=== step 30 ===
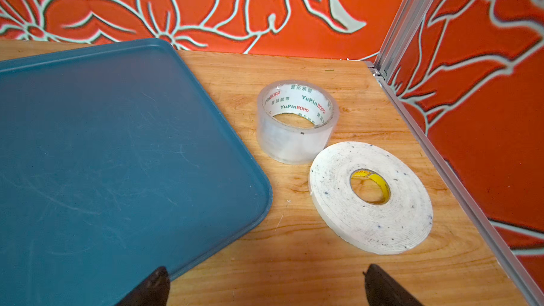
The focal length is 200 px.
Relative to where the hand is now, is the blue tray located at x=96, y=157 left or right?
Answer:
left
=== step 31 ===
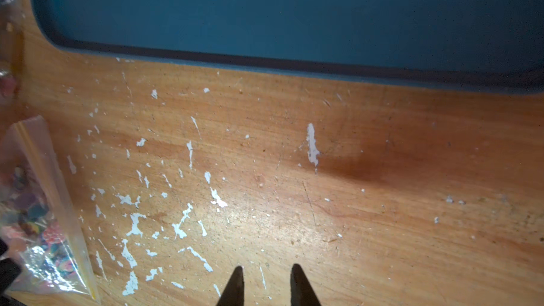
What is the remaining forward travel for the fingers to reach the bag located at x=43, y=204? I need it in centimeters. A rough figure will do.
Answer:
11
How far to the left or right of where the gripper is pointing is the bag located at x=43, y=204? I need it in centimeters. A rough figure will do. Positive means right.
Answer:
-25
